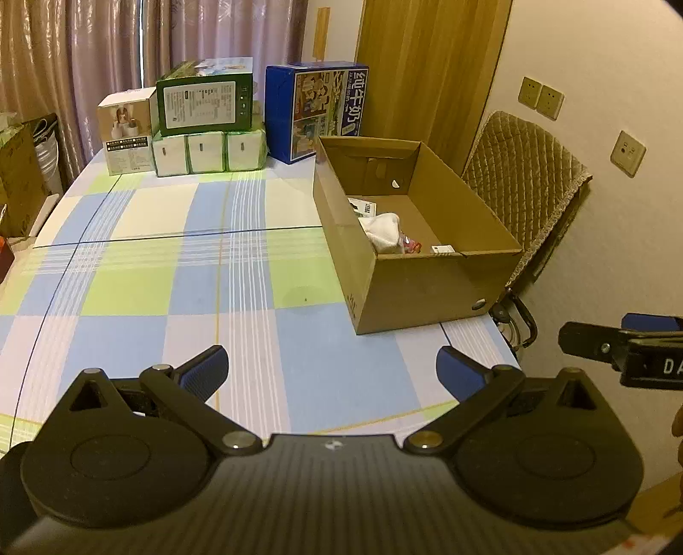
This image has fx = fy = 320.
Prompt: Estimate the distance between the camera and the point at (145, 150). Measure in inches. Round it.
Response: Roughly 23 inches

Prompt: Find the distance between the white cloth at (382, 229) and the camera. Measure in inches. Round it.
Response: Roughly 15 inches

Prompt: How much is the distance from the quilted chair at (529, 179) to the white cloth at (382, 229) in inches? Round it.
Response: Roughly 26 inches

